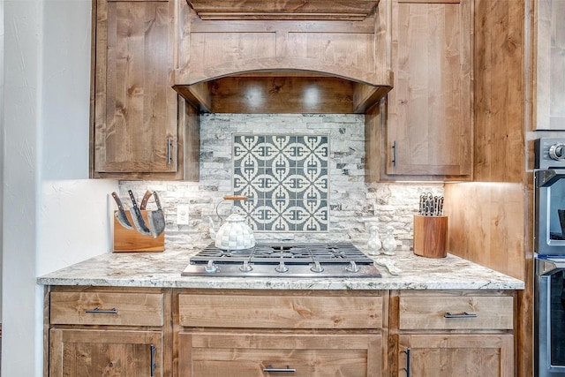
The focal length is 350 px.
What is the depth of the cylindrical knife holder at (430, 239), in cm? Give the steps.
Edges: (430, 216), (430, 257)
Real size: about 23.6 cm
Size in pixels = 257 - 216 = 41 px
Distance from the camera = focal length * real size / size in pixels = 350 * 23.6 / 41 = 201.5 cm
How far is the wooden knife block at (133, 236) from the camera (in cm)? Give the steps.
Edges: (113, 232), (164, 232)
Real size: about 30.6 cm
Size in pixels = 164 - 113 = 51 px
Distance from the camera = focal length * real size / size in pixels = 350 * 30.6 / 51 = 210.0 cm
